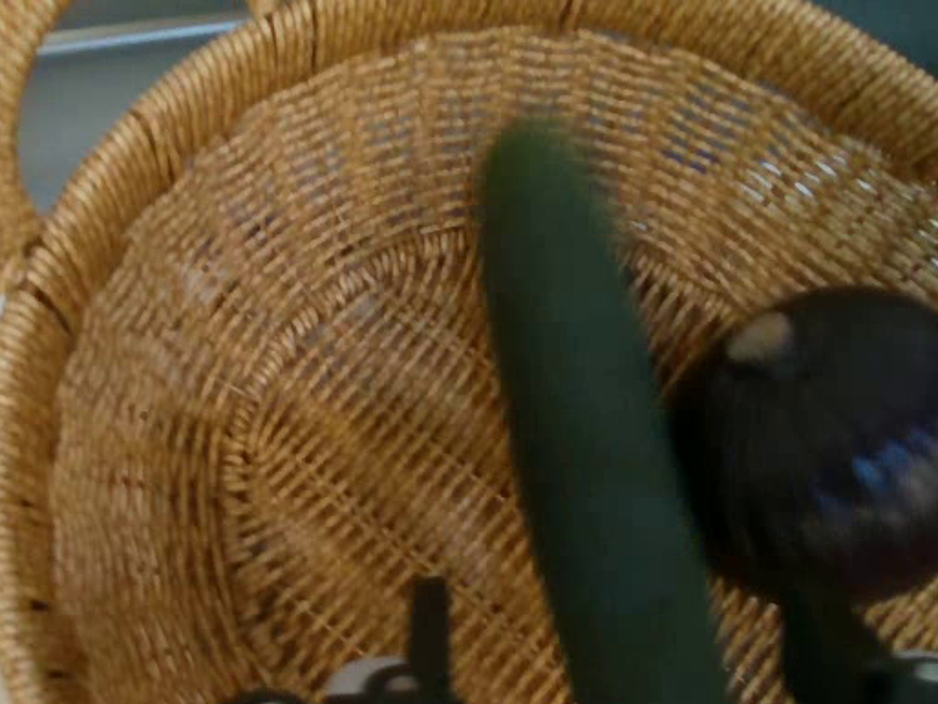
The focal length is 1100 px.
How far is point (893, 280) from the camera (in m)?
0.319
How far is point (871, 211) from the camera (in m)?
0.314
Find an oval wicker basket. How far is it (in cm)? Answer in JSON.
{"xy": [196, 458], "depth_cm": 29.8}
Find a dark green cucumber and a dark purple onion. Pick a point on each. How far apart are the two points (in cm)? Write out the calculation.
Dark green cucumber: pixel (596, 494), depth ≈ 25.5 cm
Dark purple onion: pixel (852, 458), depth ≈ 24.7 cm
Offset in the image plane ≈ 5.6 cm
Depth offset = 25.5 - 24.7 = 0.8 cm
Distance = sqrt(offset in the image plane^2 + depth offset^2) = sqrt(5.6^2 + 0.8^2) = 5.7 cm
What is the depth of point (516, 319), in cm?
28.1
